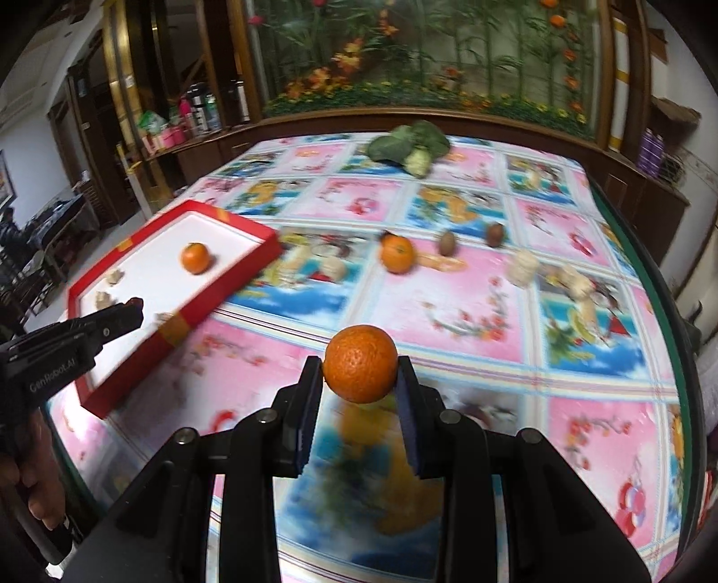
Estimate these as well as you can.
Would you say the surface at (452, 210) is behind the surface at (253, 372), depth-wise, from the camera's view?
Yes
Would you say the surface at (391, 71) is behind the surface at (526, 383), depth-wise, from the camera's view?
Yes
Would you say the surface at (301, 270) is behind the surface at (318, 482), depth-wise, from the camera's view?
Yes
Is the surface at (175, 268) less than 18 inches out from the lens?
Yes
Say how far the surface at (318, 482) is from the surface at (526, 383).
Somewhere around 5.8 inches.
